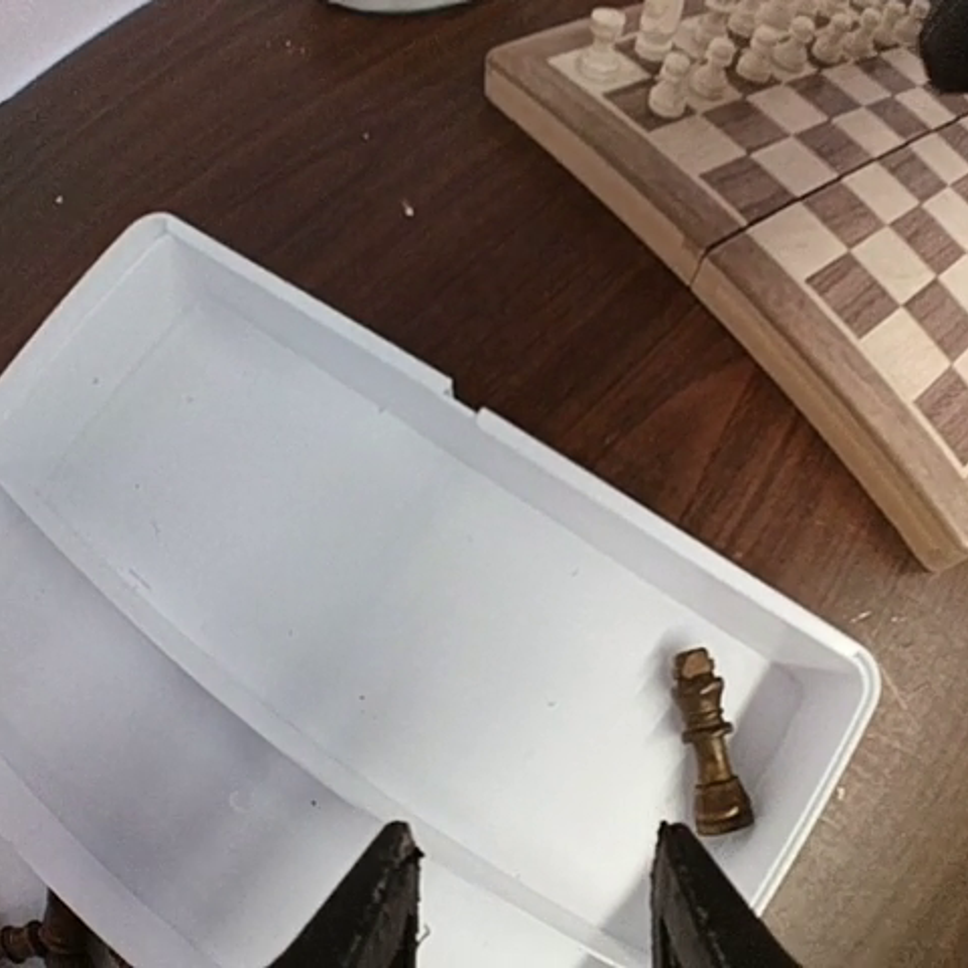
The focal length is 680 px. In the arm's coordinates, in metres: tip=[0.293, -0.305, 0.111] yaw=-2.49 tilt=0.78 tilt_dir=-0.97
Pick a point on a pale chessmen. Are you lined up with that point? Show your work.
Pale chessmen: pixel (666, 101)
Spot straight below the gripper: (518, 802)
Error right in the image: about 0.055 m
Error up in the image: about 0.257 m
Image right, in the arm's axes = (cos(yaw), sin(yaw)) = (cos(-2.49), sin(-2.49)) = (-0.795, -0.606)
Image up, in the arm's axes = (-sin(yaw), cos(yaw)) = (0.606, -0.795)
Move = error right * image right + error up * image up = 0.055 * (-0.795, -0.606) + 0.257 * (0.606, -0.795) = (0.112, -0.238) m
Target = tip + move = (0.293, -0.305) + (0.112, -0.238) = (0.405, -0.543) m
Length of the move = sqrt(0.112^2 + (-0.238)^2) = 0.263 m
Lined up (within 0.02 m)? 0.263 >= 0.02, so no
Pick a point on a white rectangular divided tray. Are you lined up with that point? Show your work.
White rectangular divided tray: pixel (226, 603)
Spot straight below the gripper: (518, 802)
Error right in the image: about -0.092 m
Error up in the image: about 0.055 m
Image right, in the arm's axes = (cos(yaw), sin(yaw)) = (cos(-2.49), sin(-2.49)) = (-0.795, -0.606)
Image up, in the arm's axes = (-sin(yaw), cos(yaw)) = (0.606, -0.795)
Move = error right * image right + error up * image up = -0.092 * (-0.795, -0.606) + 0.055 * (0.606, -0.795) = (0.106, 0.012) m
Target = tip + move = (0.293, -0.305) + (0.106, 0.012) = (0.399, -0.293) m
Length of the move = sqrt(0.106^2 + 0.012^2) = 0.107 m
Lined up (within 0.02 m)? 0.107 >= 0.02, so no
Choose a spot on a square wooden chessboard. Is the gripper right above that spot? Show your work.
Square wooden chessboard: pixel (890, 236)
Spot straight below the gripper: (518, 802)
Error right in the image: about 0.148 m
Error up in the image: about 0.204 m
Image right, in the arm's axes = (cos(yaw), sin(yaw)) = (cos(-2.49), sin(-2.49)) = (-0.795, -0.606)
Image up, in the arm's axes = (-sin(yaw), cos(yaw)) = (0.606, -0.795)
Move = error right * image right + error up * image up = 0.148 * (-0.795, -0.606) + 0.204 * (0.606, -0.795) = (0.006, -0.252) m
Target = tip + move = (0.293, -0.305) + (0.006, -0.252) = (0.299, -0.557) m
Length of the move = sqrt(0.006^2 + (-0.252)^2) = 0.252 m
Lined up (within 0.02 m)? 0.252 >= 0.02, so no
